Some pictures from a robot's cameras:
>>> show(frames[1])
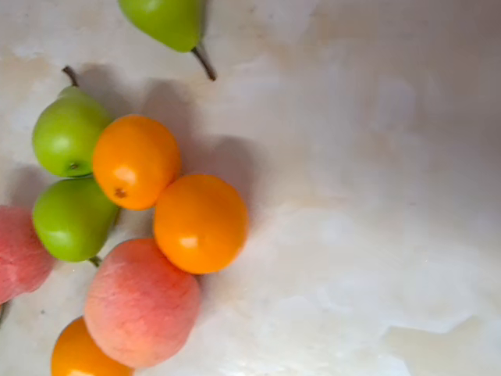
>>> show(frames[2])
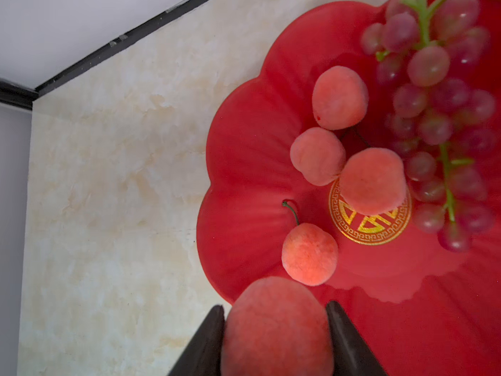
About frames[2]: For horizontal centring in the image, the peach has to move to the left.
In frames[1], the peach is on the left.
